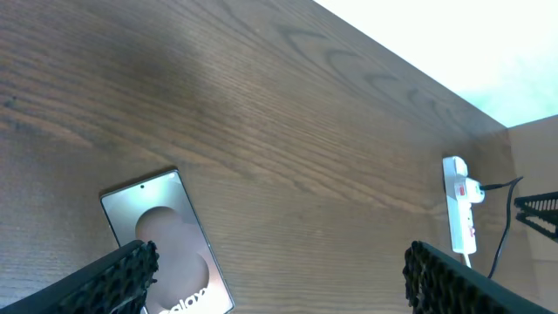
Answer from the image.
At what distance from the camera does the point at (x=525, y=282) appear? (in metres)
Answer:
The point at (x=525, y=282) sits about 0.750 m away.
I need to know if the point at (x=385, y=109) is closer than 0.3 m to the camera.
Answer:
No
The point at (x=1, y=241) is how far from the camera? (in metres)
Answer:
I'd say 0.222 m.
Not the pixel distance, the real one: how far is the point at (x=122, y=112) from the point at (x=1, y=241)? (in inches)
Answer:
~5.7 in
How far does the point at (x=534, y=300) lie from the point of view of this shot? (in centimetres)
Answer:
Roughly 75.4 cm from the viewpoint.
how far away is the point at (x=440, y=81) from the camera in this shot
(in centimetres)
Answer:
Approximately 72.6 cm.
